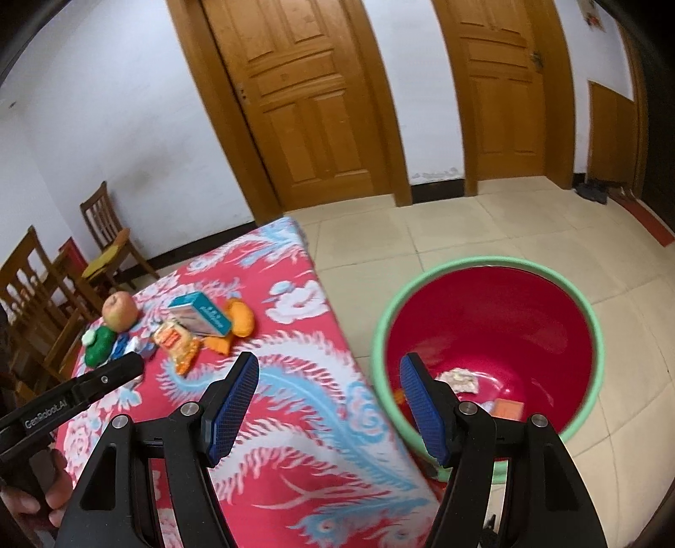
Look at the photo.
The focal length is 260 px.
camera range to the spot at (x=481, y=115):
1184 millimetres
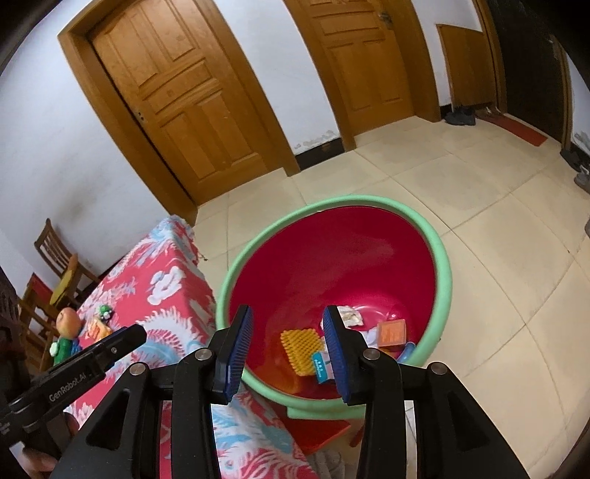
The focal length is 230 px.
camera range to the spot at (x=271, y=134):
1298 millimetres
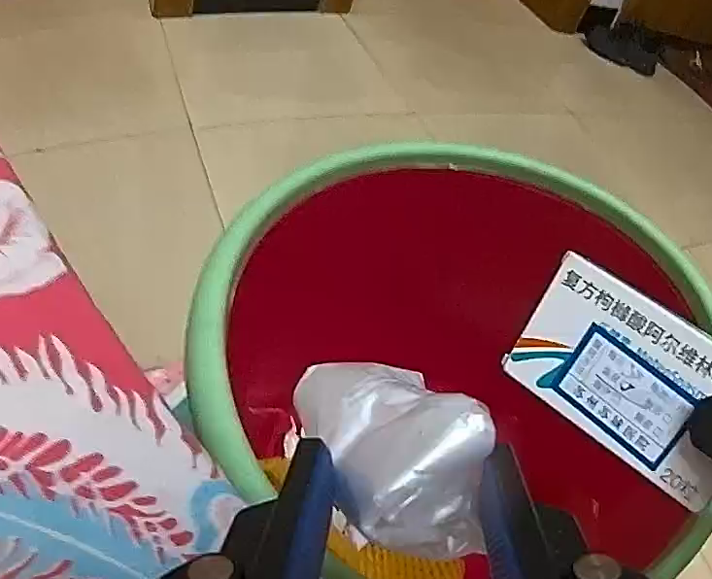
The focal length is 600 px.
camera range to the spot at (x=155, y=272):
877 millimetres
